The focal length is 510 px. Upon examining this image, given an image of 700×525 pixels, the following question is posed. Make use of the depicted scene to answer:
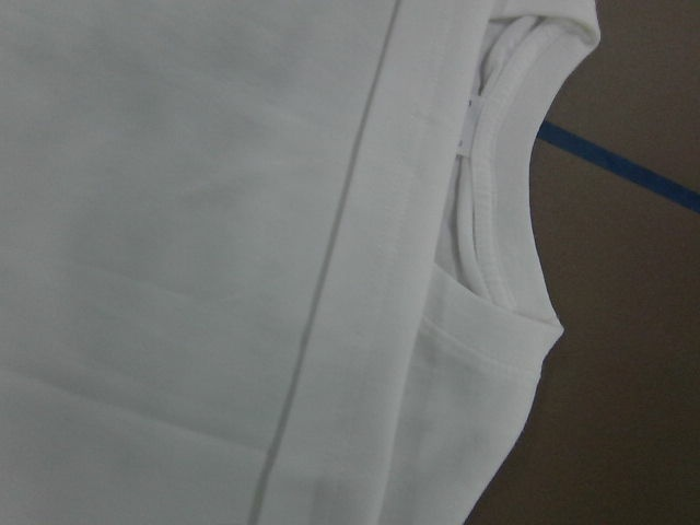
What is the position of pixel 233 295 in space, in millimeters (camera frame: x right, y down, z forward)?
(-43, 13, 183)

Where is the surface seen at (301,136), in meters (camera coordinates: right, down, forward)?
(-0.020, -0.050, 0.201)

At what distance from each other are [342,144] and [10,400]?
146 millimetres

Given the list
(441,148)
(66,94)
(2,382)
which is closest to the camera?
(2,382)

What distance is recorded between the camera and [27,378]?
6.38 inches

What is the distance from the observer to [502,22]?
23.6cm

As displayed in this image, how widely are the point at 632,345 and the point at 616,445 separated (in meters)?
0.043

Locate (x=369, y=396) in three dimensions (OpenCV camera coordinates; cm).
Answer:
(0.6, 5.0, 18.6)

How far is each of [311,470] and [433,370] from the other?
2.29 inches

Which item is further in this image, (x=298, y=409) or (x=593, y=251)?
(x=593, y=251)

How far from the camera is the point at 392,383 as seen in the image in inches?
7.42

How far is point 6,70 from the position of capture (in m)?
0.182

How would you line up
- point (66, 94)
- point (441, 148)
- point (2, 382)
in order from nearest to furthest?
point (2, 382) → point (66, 94) → point (441, 148)

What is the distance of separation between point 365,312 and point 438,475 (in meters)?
0.065

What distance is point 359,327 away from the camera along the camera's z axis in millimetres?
190

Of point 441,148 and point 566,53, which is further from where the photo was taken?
point 566,53

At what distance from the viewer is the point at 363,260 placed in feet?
0.642

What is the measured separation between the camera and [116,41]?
0.194 metres

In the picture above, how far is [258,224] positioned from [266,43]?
0.254ft

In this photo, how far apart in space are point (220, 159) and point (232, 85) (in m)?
0.032

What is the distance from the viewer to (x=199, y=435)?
0.171m

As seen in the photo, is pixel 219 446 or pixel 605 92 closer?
pixel 219 446

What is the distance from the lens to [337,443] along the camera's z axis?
180 millimetres
